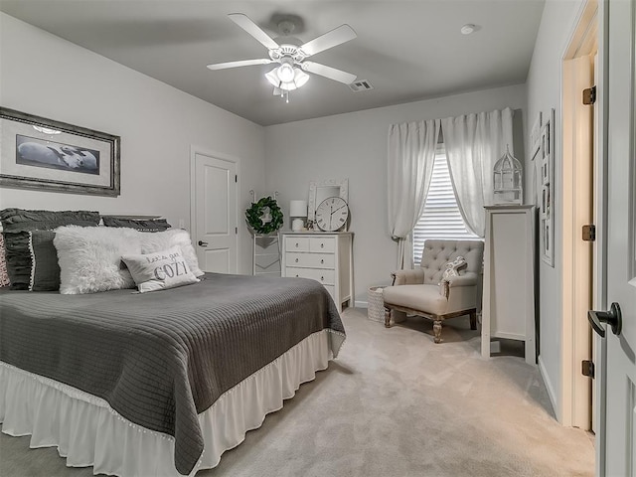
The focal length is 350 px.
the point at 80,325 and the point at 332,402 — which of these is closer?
the point at 80,325

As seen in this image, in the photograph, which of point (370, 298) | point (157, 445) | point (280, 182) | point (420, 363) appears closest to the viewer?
point (157, 445)

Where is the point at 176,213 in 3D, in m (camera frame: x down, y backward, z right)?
(-0.28, -3.91, -1.57)

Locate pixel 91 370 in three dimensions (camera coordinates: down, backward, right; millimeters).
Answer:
(569, -1525, -977)

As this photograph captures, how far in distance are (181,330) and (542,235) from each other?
255 cm

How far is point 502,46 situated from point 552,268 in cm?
200

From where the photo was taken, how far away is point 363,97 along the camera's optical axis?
4.21 meters

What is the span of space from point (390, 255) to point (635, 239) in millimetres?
3879

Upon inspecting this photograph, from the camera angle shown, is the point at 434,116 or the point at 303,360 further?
the point at 434,116

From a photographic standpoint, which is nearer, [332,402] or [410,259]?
[332,402]

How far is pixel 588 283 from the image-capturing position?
186 cm

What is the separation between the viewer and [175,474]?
4.60 ft

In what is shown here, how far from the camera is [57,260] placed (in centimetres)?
230

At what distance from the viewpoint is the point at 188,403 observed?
133cm

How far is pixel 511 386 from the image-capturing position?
7.89 ft

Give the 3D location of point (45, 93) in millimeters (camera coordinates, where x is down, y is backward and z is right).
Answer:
(-1126, -2748, -2124)

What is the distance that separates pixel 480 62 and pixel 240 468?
3.70 meters

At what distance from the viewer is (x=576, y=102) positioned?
183 centimetres

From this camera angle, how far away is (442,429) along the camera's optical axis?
6.20 feet

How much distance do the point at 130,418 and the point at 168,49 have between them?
2.92 meters

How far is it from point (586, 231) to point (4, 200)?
372 centimetres

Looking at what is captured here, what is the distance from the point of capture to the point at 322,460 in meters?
1.64

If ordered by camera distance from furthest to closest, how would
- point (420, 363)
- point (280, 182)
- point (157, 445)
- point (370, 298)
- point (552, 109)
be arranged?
1. point (280, 182)
2. point (370, 298)
3. point (420, 363)
4. point (552, 109)
5. point (157, 445)
